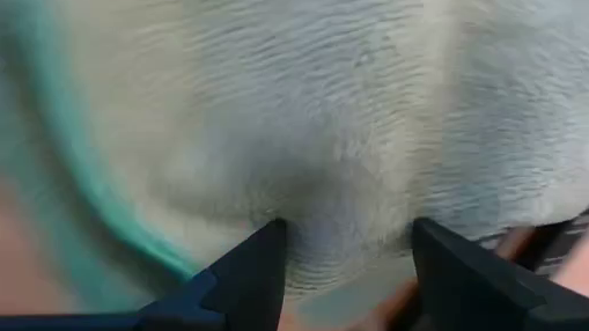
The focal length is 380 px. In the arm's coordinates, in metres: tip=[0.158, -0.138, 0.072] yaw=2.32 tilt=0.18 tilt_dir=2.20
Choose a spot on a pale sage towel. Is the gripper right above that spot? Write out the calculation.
Pale sage towel: at (341, 234)
Spot straight below the gripper: (347, 221)
Gap right in the picture ≈ -0.001 m
Gap up in the picture ≈ -0.004 m
Picture right, in the arm's axes = (cos(yaw), sin(yaw)) = (cos(2.32), sin(2.32)) = (-0.681, 0.732)
Picture up, in the arm's axes = (-sin(yaw), cos(yaw)) = (-0.732, -0.681)
Move = gap right × picture right + gap up × picture up = -0.001 × (-0.681, 0.732) + (-0.004) × (-0.732, -0.681) = (0.004, 0.002) m
New position = tip + move = (0.158, -0.138) + (0.004, 0.002) = (0.162, -0.136) m
Length of the move = √(0.004² + 0.002²) = 0.004 m
Lined up (within 0.02 m)? 0.004 < 0.02, so yes
